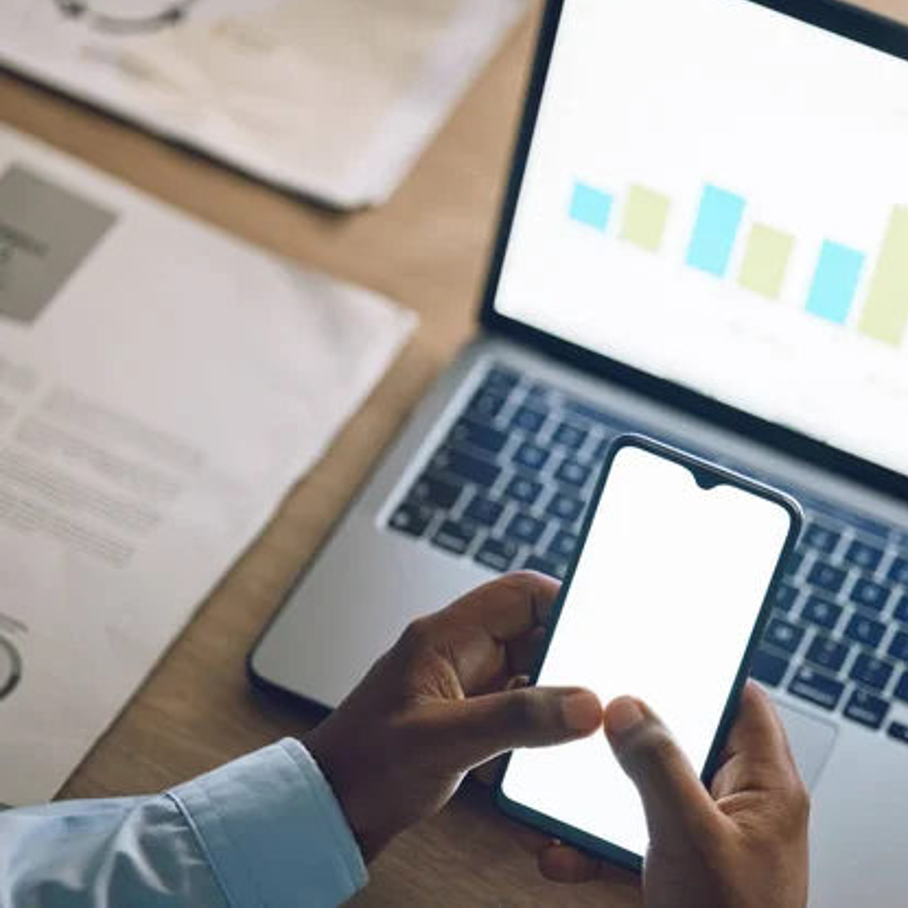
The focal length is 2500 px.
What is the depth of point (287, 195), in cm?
112.7
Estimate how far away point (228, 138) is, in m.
1.130
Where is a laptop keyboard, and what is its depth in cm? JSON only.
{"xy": [828, 602], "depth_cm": 99.7}
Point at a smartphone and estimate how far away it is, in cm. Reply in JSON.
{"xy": [650, 633], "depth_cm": 91.0}
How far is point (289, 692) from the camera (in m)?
0.962
